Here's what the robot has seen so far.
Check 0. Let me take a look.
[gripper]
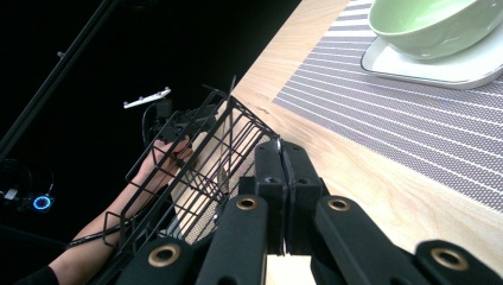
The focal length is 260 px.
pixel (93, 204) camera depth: 123 centimeters
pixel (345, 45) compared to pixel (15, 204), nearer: Pixel (345, 45)
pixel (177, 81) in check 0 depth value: 116 centimeters
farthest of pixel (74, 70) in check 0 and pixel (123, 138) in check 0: Pixel (123, 138) in check 0
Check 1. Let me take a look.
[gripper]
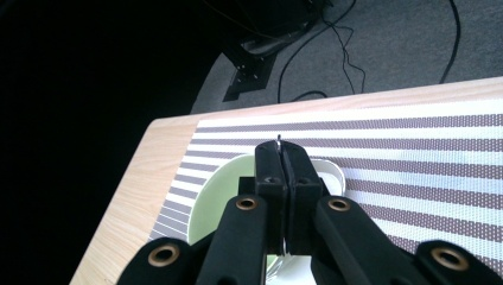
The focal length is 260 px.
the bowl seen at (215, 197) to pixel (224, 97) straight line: 152 centimeters
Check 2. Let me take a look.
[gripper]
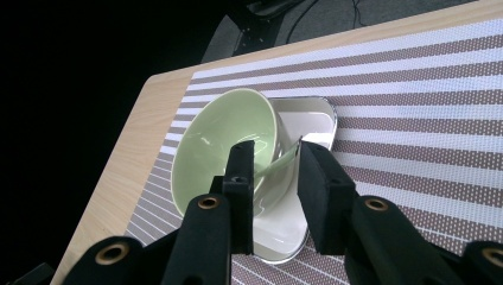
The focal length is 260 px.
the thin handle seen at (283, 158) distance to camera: 19 centimeters
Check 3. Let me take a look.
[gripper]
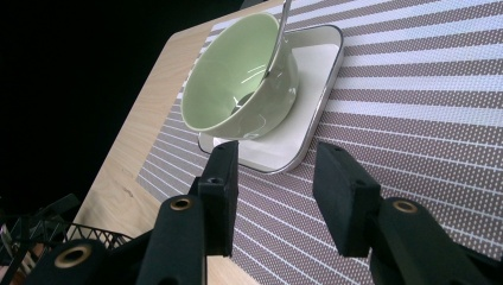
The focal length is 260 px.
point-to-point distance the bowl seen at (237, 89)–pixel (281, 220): 15 centimeters
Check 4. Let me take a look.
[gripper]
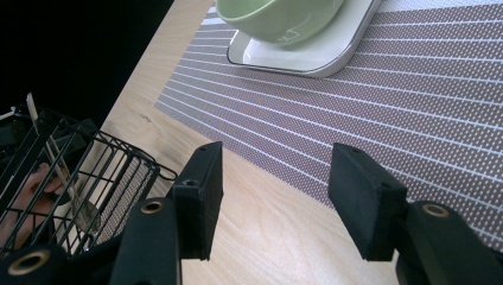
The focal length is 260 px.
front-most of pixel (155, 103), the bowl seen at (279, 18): The bowl seen at (279, 18)
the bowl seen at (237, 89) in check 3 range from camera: 29 centimeters
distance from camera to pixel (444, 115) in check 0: 24 centimeters
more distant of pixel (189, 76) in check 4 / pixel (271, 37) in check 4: Pixel (189, 76) in check 4
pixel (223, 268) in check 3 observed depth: 23 centimeters
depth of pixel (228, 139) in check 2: 27 centimeters
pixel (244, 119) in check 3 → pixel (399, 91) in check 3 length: 12 centimeters
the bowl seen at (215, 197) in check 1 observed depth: 28 centimeters
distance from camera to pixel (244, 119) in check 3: 20 centimeters
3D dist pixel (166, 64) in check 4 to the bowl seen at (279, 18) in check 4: 30 centimeters
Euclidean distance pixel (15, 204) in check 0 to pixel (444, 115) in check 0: 142 centimeters
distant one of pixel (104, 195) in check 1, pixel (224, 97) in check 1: Pixel (224, 97) in check 1
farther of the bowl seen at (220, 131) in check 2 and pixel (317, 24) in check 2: Pixel (317, 24) in check 2
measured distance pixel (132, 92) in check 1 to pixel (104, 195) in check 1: 49 centimeters
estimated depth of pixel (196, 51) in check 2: 148 centimeters
